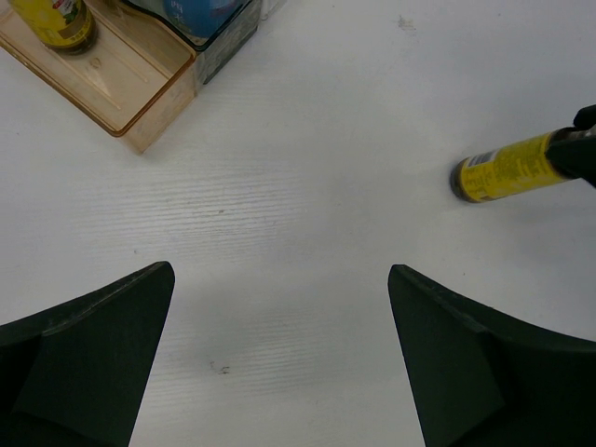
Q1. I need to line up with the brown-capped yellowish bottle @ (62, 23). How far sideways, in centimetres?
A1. Left 15.6cm.

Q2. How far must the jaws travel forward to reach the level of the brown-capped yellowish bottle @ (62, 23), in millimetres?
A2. Roughly 186mm.

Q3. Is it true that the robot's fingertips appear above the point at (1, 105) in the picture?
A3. No.

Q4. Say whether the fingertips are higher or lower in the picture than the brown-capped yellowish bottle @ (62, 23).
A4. Lower.

